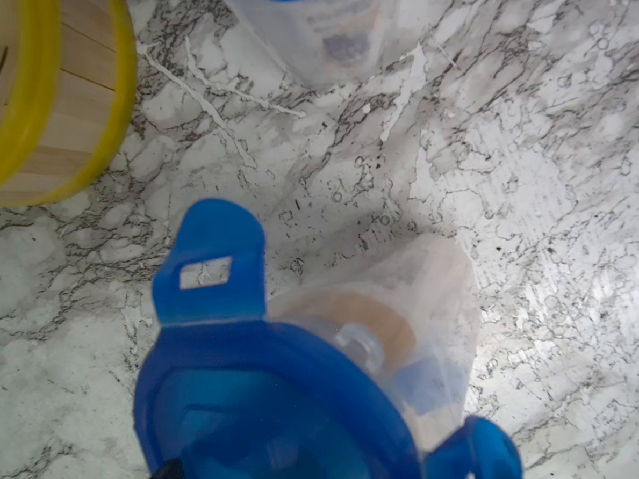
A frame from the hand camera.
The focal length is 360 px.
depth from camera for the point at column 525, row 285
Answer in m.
0.198 meters.
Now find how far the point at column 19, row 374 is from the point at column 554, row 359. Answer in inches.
Around 13.7 inches.
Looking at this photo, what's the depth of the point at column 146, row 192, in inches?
The camera is 8.7 inches from the point at column 146, row 192.
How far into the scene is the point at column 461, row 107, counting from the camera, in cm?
19.2 centimeters or so.
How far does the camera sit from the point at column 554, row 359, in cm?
Estimated at 20.1 centimeters.
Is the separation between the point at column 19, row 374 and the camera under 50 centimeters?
yes
